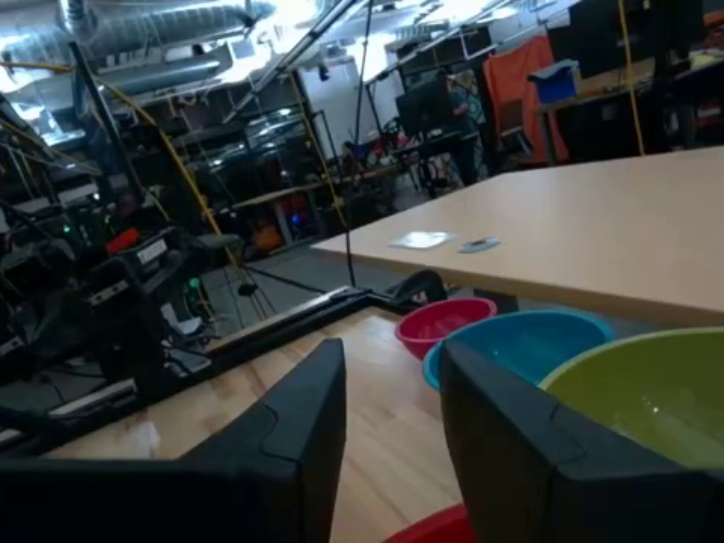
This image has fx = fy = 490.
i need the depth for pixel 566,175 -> about 50.2 in
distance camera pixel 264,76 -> about 219.3 in
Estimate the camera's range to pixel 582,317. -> about 17.9 in
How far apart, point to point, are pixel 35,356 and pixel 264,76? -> about 221.3 in
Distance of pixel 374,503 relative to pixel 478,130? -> about 195.2 in
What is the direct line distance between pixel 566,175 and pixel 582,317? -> about 36.4 in
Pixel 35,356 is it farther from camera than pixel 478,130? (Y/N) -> N
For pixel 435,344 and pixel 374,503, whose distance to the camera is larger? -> pixel 435,344
